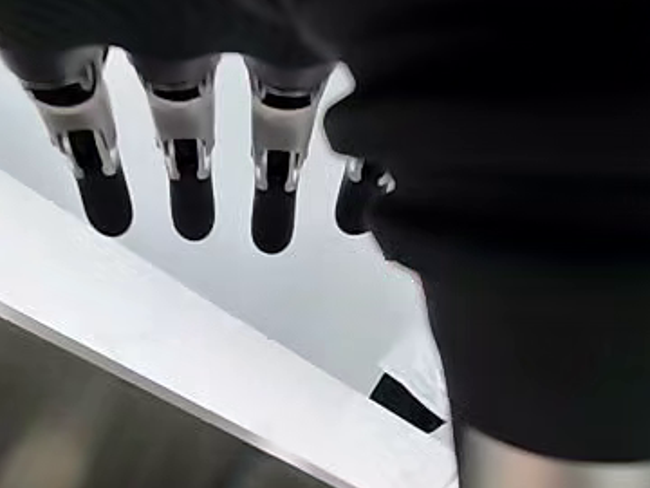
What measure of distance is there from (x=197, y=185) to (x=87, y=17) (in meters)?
0.101

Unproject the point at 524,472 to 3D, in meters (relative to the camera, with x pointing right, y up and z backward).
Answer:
(0.024, -0.028, -0.067)

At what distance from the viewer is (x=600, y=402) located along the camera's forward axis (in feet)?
0.199

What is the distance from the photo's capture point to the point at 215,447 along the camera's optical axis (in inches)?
13.35

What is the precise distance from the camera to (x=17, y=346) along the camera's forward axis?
0.933 ft

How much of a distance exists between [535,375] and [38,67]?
9.7 centimetres

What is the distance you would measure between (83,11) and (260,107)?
70 millimetres

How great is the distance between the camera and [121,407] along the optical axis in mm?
311

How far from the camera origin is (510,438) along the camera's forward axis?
67mm

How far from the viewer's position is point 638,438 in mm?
62

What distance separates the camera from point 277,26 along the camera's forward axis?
80 millimetres

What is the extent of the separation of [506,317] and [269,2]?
0.042 meters

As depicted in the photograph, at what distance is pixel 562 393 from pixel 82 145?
134mm

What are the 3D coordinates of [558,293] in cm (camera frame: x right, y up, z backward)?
(2.2, -0.5, -5.7)

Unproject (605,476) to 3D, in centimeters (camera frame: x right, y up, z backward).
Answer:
(3.2, -2.7, -6.4)

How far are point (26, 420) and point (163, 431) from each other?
0.252 feet

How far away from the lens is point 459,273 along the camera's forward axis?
0.060 m

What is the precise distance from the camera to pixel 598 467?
64 mm
